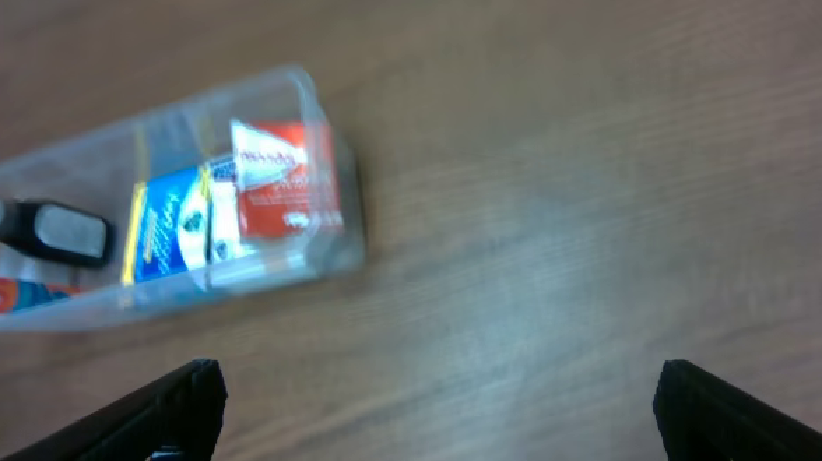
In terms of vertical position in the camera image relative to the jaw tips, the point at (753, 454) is further down.
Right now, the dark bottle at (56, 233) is 44 centimeters from the gripper tips.
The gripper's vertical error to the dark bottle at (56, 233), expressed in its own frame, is 10 centimeters down.
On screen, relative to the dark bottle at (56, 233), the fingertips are lower.
